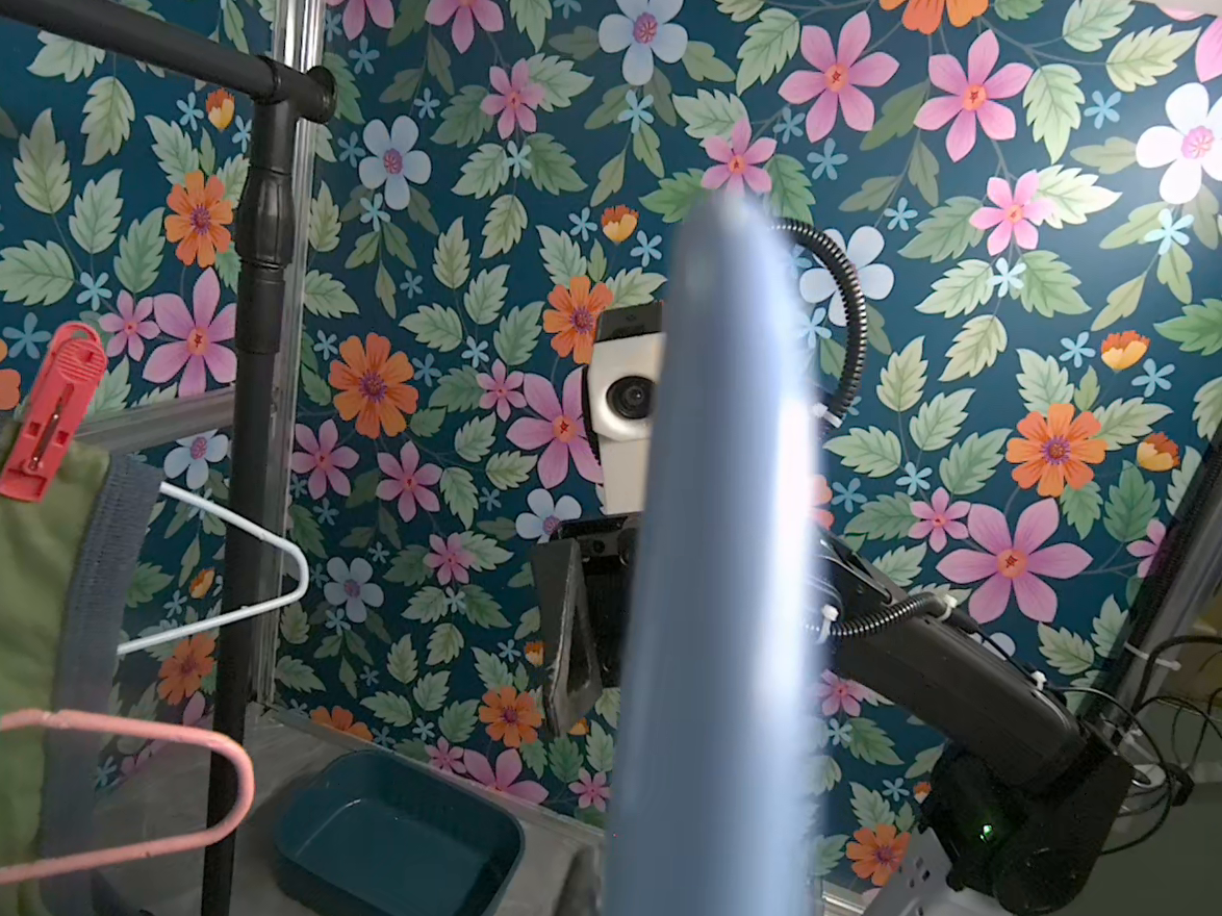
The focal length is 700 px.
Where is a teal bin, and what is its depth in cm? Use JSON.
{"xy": [396, 847], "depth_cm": 79.6}
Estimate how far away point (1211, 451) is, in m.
0.67
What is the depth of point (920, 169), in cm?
65.8
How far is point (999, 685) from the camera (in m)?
0.44
